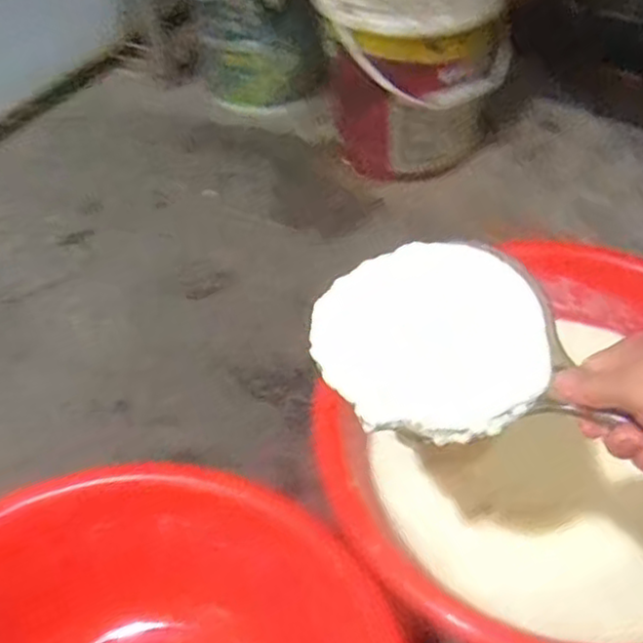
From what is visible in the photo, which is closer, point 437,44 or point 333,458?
point 333,458

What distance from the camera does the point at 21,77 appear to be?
1.544m

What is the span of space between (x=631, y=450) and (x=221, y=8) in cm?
116.0

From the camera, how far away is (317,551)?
0.672 meters

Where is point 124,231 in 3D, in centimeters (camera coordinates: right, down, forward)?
(-34.1, -15.6, 126.3)

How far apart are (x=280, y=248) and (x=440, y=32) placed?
449 mm

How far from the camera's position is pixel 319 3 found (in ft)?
3.707

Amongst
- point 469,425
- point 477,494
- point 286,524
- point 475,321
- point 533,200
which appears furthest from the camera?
point 533,200

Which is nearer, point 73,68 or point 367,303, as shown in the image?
point 367,303

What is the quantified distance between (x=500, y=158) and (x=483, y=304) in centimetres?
87.1

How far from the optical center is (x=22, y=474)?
974 millimetres

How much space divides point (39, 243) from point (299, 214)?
0.460m

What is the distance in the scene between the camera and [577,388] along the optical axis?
44.6cm

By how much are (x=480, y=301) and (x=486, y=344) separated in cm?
3.5

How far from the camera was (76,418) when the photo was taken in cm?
102.1

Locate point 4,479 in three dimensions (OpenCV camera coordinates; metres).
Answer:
(-0.416, 0.207, 0.970)

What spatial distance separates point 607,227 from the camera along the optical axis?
3.923 feet

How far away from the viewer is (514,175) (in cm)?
129.4

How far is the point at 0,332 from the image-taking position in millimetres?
1118

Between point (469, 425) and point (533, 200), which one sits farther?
point (533, 200)

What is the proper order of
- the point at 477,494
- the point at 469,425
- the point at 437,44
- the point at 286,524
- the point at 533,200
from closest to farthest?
1. the point at 469,425
2. the point at 286,524
3. the point at 477,494
4. the point at 437,44
5. the point at 533,200

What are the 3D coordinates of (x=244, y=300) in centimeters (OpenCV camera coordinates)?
(-12.3, -3.5, 116.5)

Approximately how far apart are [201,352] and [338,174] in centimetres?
47.3
